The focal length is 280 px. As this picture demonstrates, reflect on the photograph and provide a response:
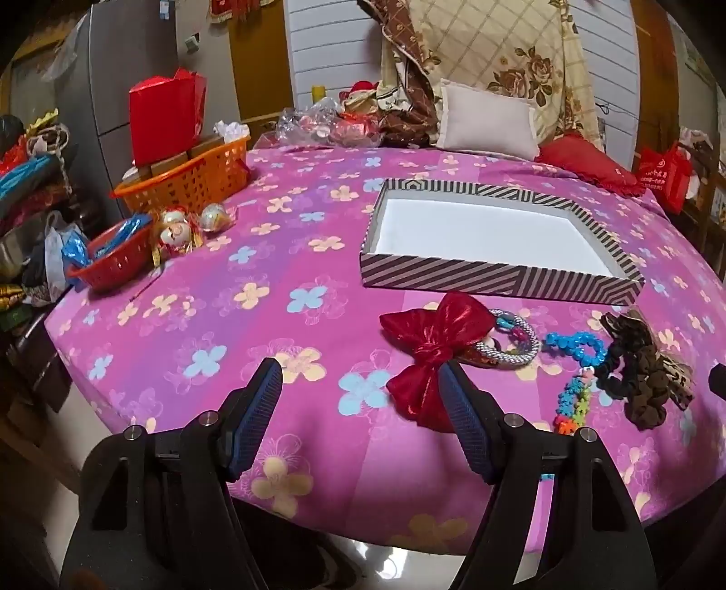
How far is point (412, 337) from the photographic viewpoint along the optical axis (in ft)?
0.633

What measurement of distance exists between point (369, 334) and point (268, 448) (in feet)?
0.383

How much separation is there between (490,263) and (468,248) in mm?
94

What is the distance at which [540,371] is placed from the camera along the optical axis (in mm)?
177

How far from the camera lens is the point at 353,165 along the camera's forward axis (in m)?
0.604

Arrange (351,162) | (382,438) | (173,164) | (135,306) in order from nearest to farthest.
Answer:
(382,438) < (135,306) < (173,164) < (351,162)

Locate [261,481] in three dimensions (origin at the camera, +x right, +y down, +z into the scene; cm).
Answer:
(-5.9, 11.2, 13.5)

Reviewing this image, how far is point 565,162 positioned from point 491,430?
97.7 cm

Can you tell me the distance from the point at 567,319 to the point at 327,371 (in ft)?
0.736

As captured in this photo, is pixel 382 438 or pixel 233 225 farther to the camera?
pixel 233 225

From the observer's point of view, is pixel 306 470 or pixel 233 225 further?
pixel 233 225

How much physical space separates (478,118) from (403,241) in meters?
0.884

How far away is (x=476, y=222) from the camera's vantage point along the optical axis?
1.163 feet

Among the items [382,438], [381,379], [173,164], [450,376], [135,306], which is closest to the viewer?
[450,376]

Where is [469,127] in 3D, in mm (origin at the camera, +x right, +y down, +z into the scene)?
(406, -624, 836)

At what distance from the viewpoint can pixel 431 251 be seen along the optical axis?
11.96 inches

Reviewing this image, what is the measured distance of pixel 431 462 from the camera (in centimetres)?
14.1

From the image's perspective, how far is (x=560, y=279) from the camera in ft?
0.694

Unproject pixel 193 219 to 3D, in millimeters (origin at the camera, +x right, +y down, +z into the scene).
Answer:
(-263, -123, 377)

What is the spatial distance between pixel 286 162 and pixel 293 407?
0.683 metres

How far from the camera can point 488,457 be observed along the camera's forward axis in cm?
6.2

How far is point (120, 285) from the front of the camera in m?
0.308

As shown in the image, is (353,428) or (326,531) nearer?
(326,531)
